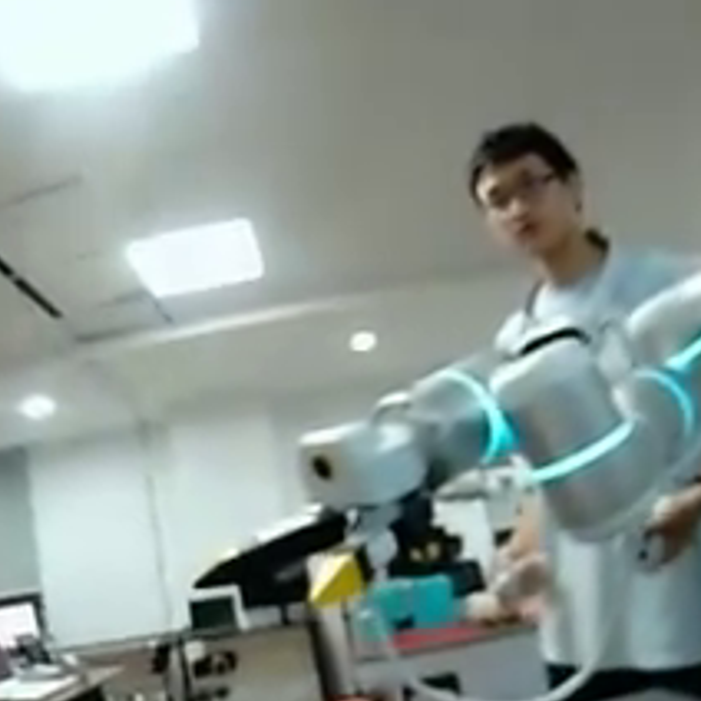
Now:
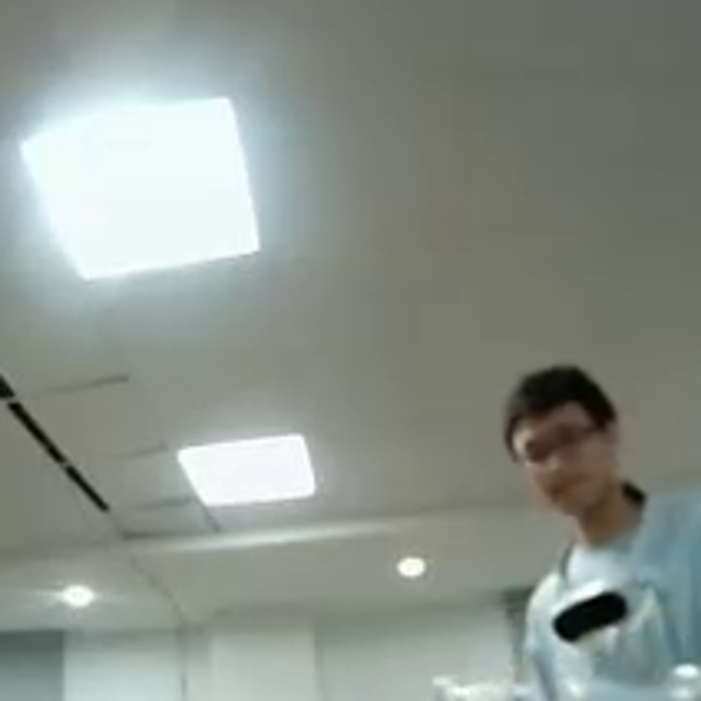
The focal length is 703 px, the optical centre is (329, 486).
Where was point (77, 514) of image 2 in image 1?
[30, 325]
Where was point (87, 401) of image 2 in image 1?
[31, 211]
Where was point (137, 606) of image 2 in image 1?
[95, 410]
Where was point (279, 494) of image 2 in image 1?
[228, 278]
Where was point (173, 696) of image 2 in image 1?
[139, 494]
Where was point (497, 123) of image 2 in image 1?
out of view
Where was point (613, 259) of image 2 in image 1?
[553, 38]
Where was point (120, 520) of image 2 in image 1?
[73, 325]
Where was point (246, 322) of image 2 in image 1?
[186, 113]
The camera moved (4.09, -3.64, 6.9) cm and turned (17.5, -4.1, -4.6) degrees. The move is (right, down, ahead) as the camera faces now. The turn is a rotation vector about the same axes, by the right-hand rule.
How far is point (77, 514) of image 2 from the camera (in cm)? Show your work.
Same point in image 1: (30, 325)
Lens distortion: too large to triangulate
Depth by eye ≈ 371.9 cm
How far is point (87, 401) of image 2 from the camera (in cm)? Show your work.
Same point in image 1: (31, 211)
Lens distortion: too large to triangulate
Depth by eye ≈ 277.9 cm
